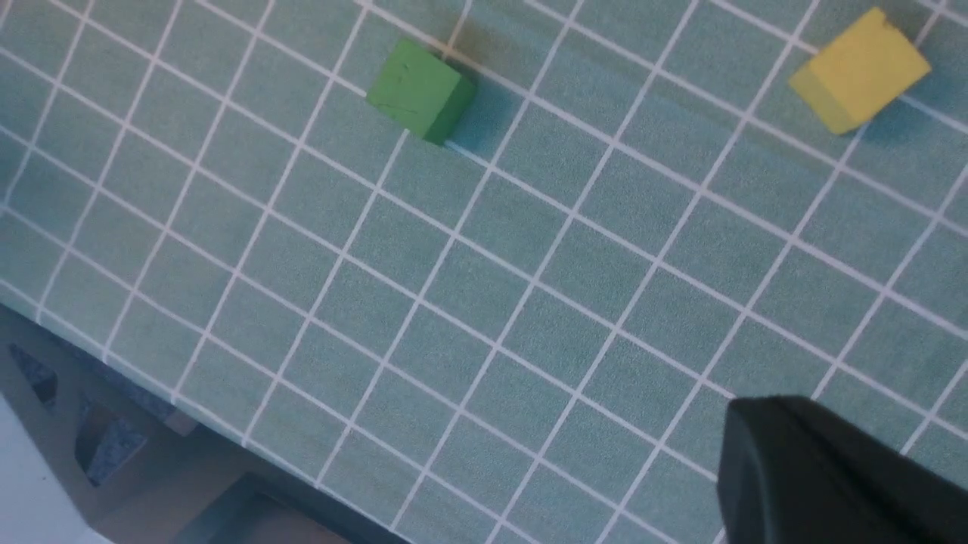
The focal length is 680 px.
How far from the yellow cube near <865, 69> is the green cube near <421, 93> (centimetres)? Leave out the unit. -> 19.4
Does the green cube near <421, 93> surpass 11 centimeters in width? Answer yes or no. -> no
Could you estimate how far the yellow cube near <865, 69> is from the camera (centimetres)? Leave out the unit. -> 29.0
